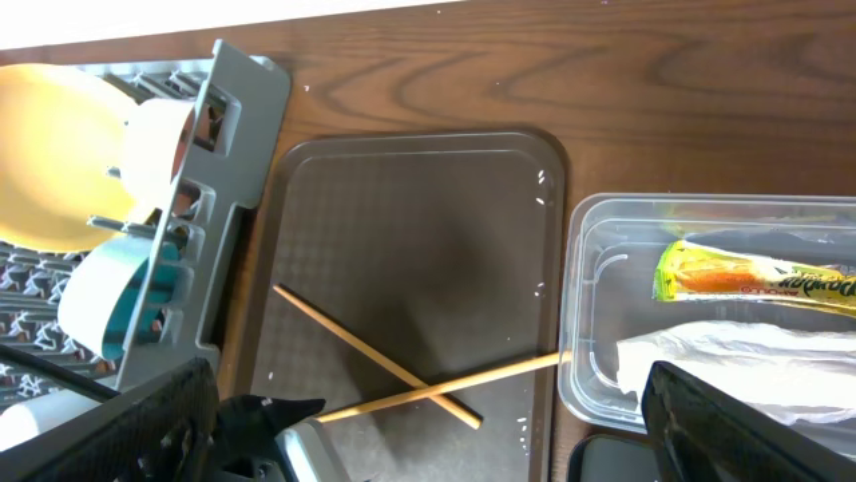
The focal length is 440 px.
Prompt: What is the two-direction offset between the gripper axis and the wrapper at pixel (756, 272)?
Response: The alignment correction needed for the wrapper at pixel (756, 272) in the end effector's frame is 21.9 cm to the right and 6.8 cm down.

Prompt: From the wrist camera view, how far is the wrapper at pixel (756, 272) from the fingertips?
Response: The fingertips are 29.2 cm from the wrapper at pixel (756, 272).

